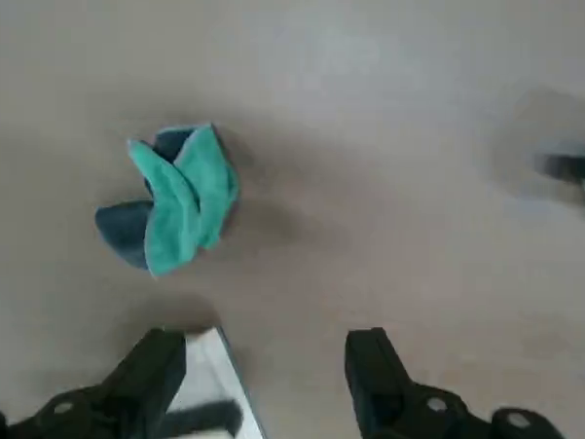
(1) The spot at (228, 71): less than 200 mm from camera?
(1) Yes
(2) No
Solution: 2
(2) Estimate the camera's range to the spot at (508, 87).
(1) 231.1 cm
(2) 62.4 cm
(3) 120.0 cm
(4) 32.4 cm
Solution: 4
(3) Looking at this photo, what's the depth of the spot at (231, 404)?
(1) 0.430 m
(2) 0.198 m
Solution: 1
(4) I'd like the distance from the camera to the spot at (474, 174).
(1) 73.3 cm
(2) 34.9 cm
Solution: 2
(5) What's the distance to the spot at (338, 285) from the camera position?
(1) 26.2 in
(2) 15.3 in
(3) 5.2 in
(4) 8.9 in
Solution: 2
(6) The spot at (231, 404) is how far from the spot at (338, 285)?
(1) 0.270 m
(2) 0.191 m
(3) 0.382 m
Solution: 2
